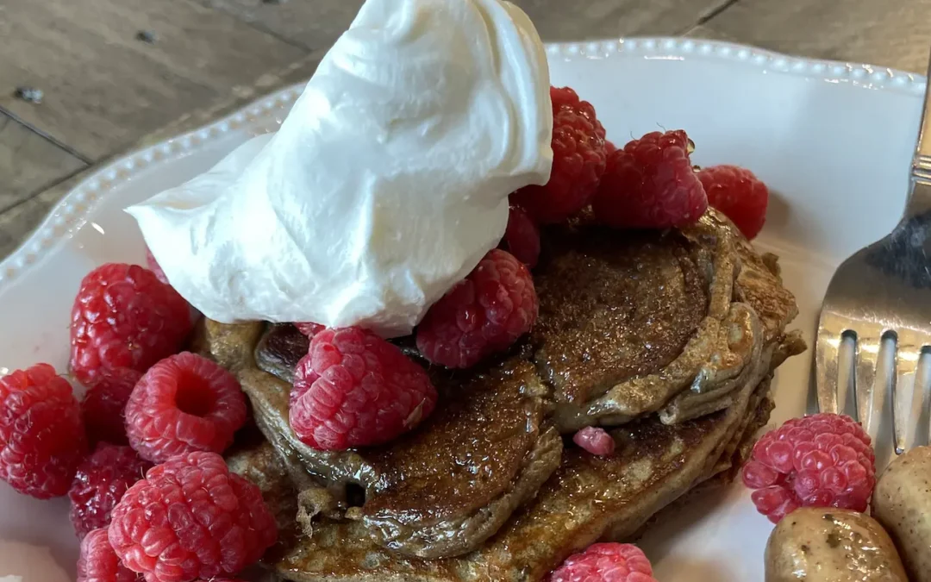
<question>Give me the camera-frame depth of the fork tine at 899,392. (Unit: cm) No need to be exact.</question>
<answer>It's about 21 centimeters away.</answer>
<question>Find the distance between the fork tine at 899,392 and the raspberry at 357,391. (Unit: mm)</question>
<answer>roughly 101 millimeters</answer>
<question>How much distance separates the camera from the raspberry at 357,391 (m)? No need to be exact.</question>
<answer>Close to 0.18 meters.</answer>
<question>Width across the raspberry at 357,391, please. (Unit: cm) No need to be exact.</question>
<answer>Just about 2 centimeters.</answer>
